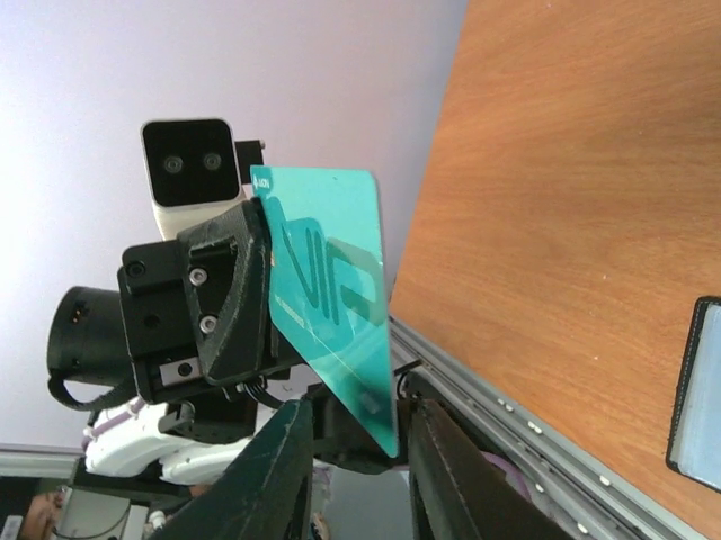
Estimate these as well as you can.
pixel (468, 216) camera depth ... 0.527 m
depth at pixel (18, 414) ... 0.609 m
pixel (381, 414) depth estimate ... 0.091 m
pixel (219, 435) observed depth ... 0.309 m
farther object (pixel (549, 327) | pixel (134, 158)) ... pixel (134, 158)
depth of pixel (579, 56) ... 0.403 m
